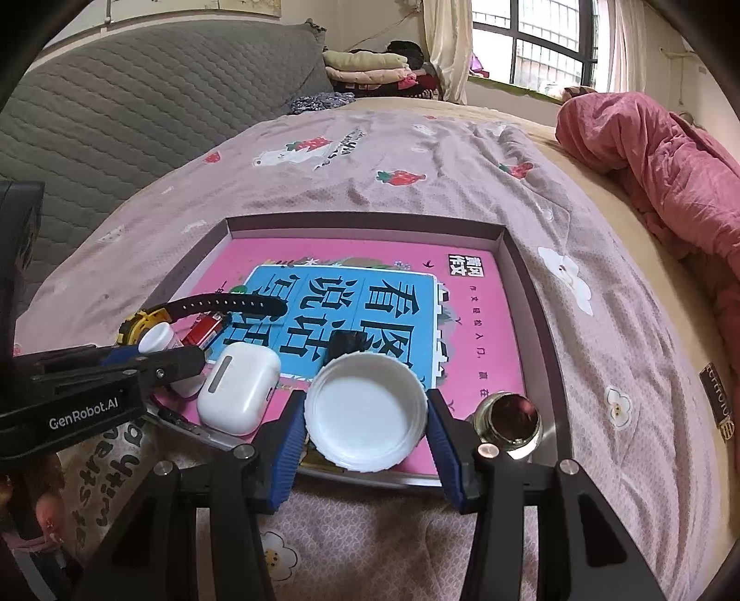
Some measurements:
How much distance separates the camera from point (312, 284)?
Options: 11.5 centimeters | 5.7 centimeters | 23.3 centimeters
23.3 centimeters
What's the distance to point (533, 160) from the camera position?
Options: 39.8 centimeters | 22.1 centimeters | 71.4 centimeters | 128.1 centimeters
39.8 centimeters
Find the depth of point (360, 93).
Options: 67.9 centimeters | 131.3 centimeters
131.3 centimeters
Which of point (232, 242) and point (508, 467) is at the front, depth-wise?
Options: point (508, 467) | point (232, 242)
point (508, 467)
farther from camera: point (308, 364) than point (542, 484)?
Options: Yes | No
Yes
